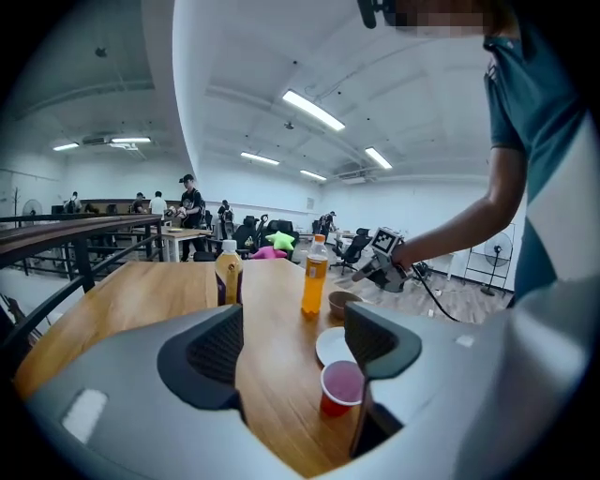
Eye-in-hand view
camera proximity the spot at pixel (307, 135) vs the spot at pixel (252, 162):
The spot at pixel (307, 135)
camera depth of the spot at pixel (276, 125):
11 feet
distance from camera to the spot at pixel (337, 115):
9 feet
camera range to the spot at pixel (352, 246):
9 feet
distance from camera to the spot at pixel (237, 206):
18 feet
spatial distance the spot at pixel (307, 135) to the spot at pixel (352, 246):
11 feet
lens-to-spot at pixel (327, 129) distance:
11 feet
